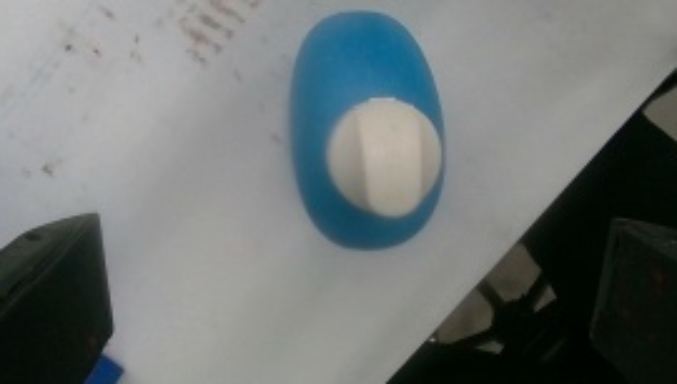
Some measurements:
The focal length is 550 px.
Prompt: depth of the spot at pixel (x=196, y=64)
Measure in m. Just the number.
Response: 0.328

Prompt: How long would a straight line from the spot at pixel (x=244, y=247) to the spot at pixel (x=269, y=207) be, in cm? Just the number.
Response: 3.1

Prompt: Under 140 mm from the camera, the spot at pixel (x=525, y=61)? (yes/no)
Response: no

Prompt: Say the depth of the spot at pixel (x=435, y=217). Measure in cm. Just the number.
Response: 36.0

